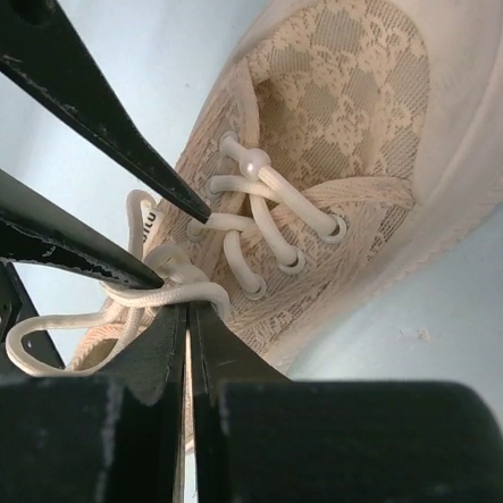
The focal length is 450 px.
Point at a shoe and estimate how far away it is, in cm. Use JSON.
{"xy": [377, 110], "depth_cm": 12.2}
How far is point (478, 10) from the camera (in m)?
0.097
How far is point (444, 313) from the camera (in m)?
0.156
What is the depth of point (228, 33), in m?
0.205
